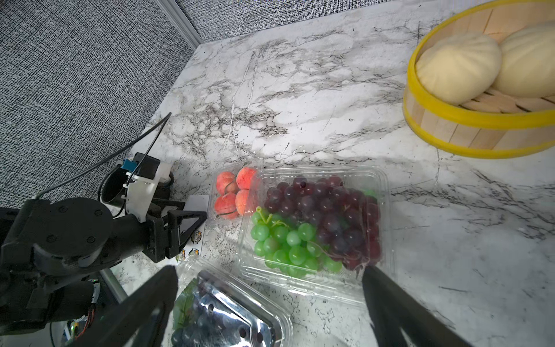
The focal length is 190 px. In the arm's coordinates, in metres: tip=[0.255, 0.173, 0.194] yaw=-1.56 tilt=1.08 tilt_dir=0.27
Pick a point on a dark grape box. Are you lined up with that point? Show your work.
Dark grape box: at (228, 313)
Where the gripper would land, going straight down: (335, 291)
Gap right in the picture ≈ -0.108 m
Gap up in the picture ≈ -0.020 m
Picture right, in the arm's axes = (cos(yaw), sin(yaw)) = (cos(-1.56), sin(-1.56)) = (0.011, -1.000)
Picture up, in the arm's axes = (-sin(yaw), cos(yaw)) = (1.000, 0.011)
Move = gap right × picture right + gap up × picture up = -0.108 × (0.011, -1.000) + (-0.020) × (1.000, 0.011) = (-0.021, 0.108) m
Target = tip + move = (0.255, 0.173) + (-0.021, 0.108) = (0.234, 0.281) m
Length of the move = √((-0.021)² + 0.108²) = 0.110 m
Lined up (within 0.02 m)? 0.110 ≥ 0.02, so no
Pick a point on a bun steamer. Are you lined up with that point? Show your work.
Bun steamer: at (450, 132)
Where the gripper would land, going straight down: (335, 291)
Gap right in the picture ≈ 0.160 m
Gap up in the picture ≈ 0.146 m
Picture right, in the arm's axes = (cos(yaw), sin(yaw)) = (cos(-1.56), sin(-1.56)) = (0.011, -1.000)
Picture up, in the arm's axes = (-sin(yaw), cos(yaw)) = (1.000, 0.011)
Move = gap right × picture right + gap up × picture up = 0.160 × (0.011, -1.000) + 0.146 × (1.000, 0.011) = (0.148, -0.158) m
Target = tip + move = (0.255, 0.173) + (0.148, -0.158) = (0.403, 0.015) m
Length of the move = √(0.148² + (-0.158)²) = 0.216 m
Lined up (within 0.02 m)? 0.216 ≥ 0.02, so no
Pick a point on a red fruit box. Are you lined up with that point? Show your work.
Red fruit box: at (232, 195)
Where the gripper would land, going straight down: (335, 291)
Gap right in the picture ≈ -0.147 m
Gap up in the picture ≈ 0.134 m
Picture right, in the arm's axes = (cos(yaw), sin(yaw)) = (cos(-1.56), sin(-1.56)) = (0.011, -1.000)
Picture up, in the arm's axes = (-sin(yaw), cos(yaw)) = (1.000, 0.011)
Move = gap right × picture right + gap up × picture up = -0.147 × (0.011, -1.000) + 0.134 × (1.000, 0.011) = (0.132, 0.148) m
Target = tip + move = (0.255, 0.173) + (0.132, 0.148) = (0.387, 0.321) m
Length of the move = √(0.132² + 0.148²) = 0.198 m
Lined up (within 0.02 m)? 0.198 ≥ 0.02, so no
